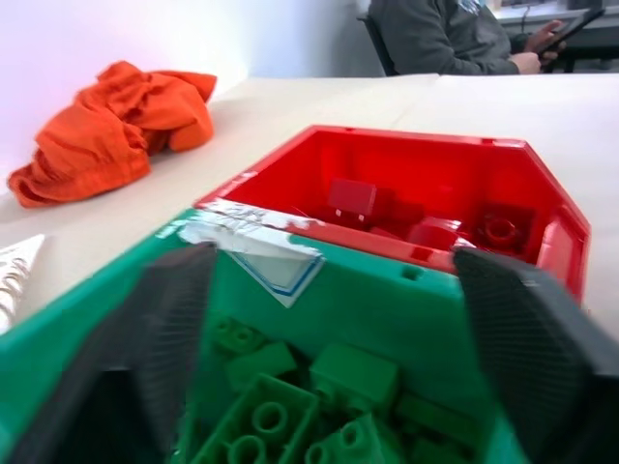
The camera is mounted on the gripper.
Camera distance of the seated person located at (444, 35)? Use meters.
roughly 0.914m
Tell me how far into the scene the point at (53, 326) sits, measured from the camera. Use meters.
roughly 0.153m
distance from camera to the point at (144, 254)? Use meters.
roughly 0.176m
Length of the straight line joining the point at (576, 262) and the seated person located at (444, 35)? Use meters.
roughly 0.916m
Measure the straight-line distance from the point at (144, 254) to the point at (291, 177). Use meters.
roughly 0.117m
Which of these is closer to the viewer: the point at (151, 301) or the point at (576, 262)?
the point at (151, 301)
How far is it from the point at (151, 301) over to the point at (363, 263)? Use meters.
roughly 0.099m
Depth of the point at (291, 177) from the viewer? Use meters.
roughly 0.261m
